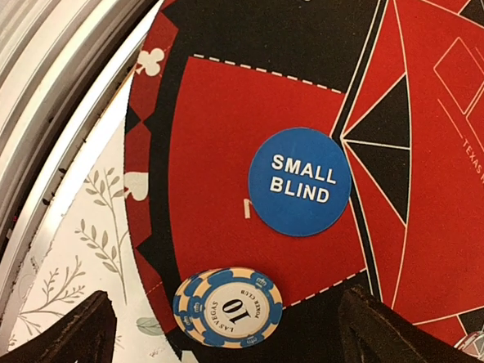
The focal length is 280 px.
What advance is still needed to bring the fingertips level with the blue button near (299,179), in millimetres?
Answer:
43
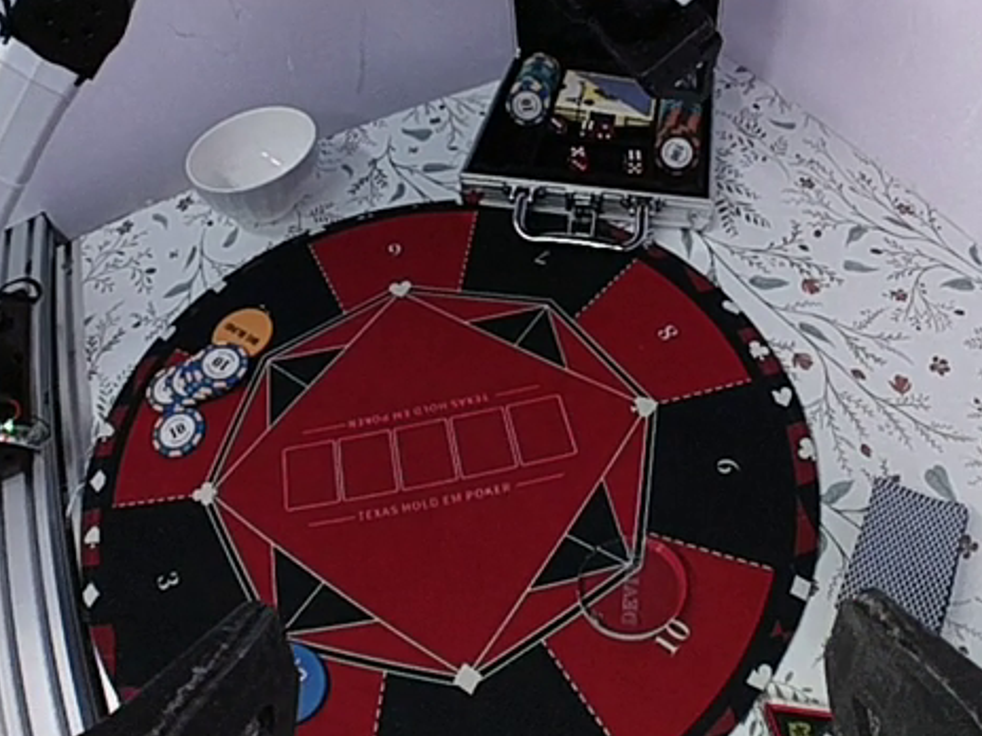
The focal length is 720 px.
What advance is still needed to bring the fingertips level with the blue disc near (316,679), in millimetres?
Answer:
146
